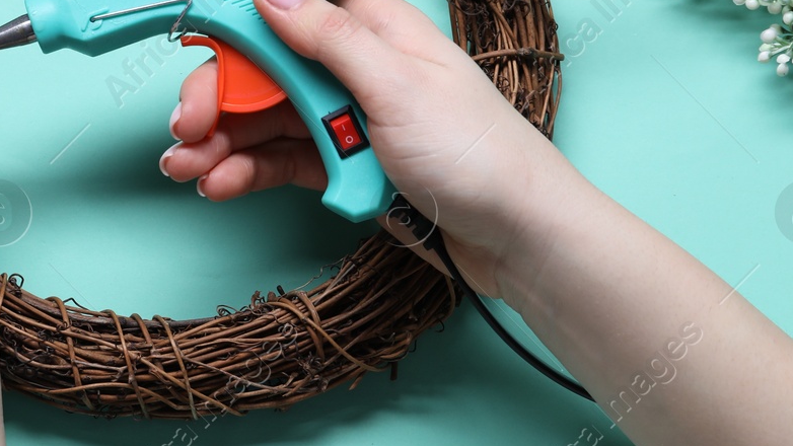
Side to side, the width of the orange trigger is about 2.3 centimeters.
